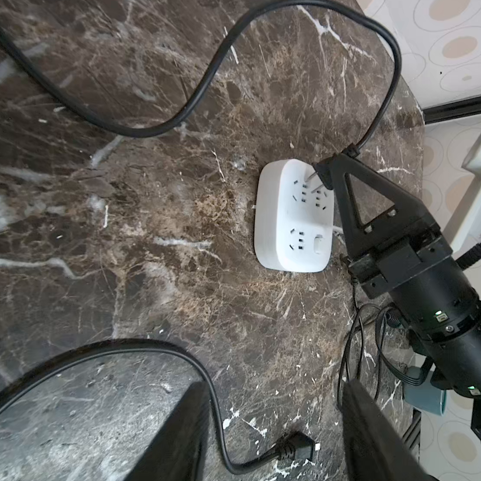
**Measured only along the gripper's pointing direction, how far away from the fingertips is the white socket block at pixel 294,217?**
Approximately 17.9 centimetres

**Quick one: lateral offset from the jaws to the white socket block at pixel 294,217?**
Right by 1.9 centimetres

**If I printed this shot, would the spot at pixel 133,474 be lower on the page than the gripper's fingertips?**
Yes

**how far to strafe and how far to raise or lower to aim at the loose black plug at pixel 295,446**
Right by 2.3 centimetres; down by 23.0 centimetres

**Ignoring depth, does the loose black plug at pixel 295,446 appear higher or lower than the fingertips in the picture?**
Lower

